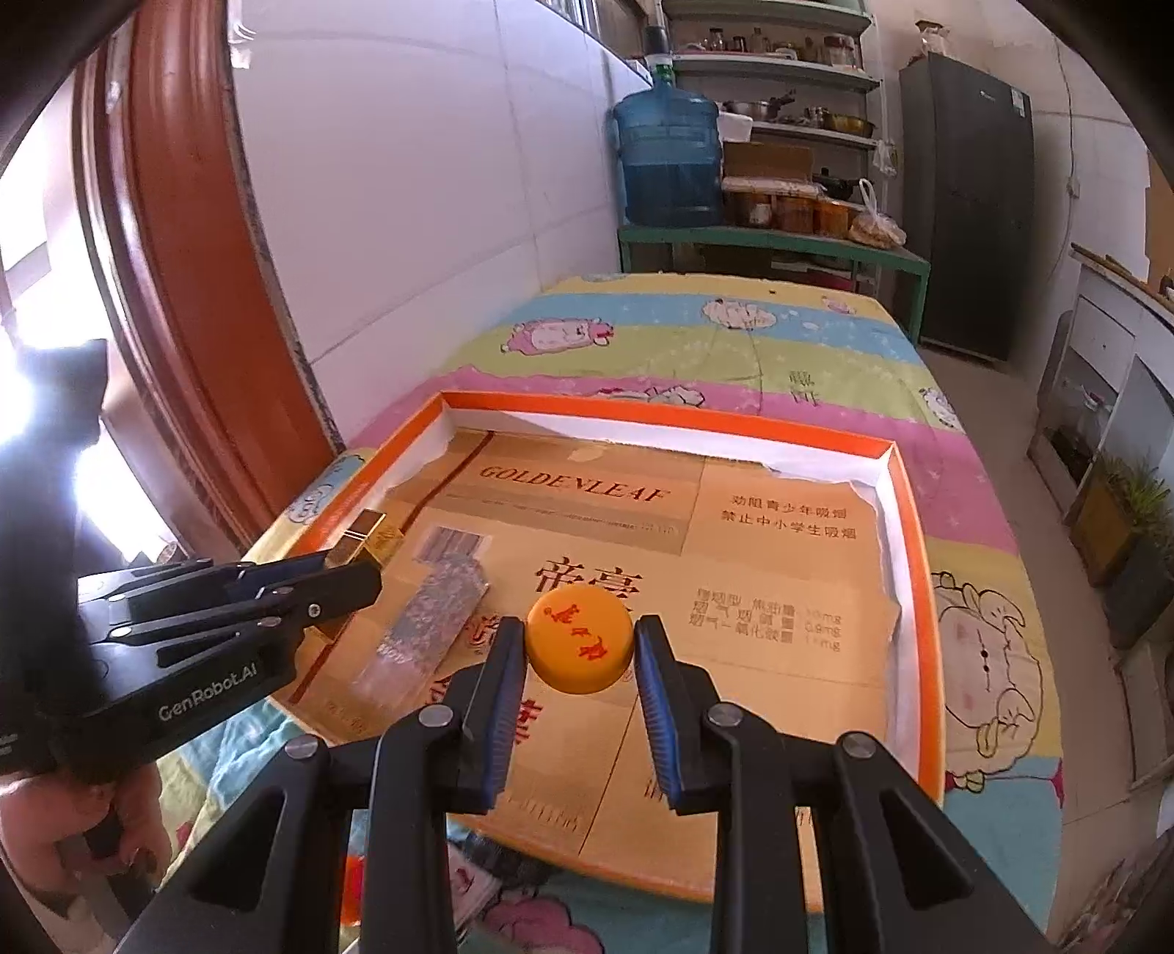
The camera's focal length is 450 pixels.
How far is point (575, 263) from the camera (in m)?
0.755
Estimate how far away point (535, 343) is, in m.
0.436
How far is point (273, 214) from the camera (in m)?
0.214
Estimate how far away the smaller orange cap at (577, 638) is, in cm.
11.7
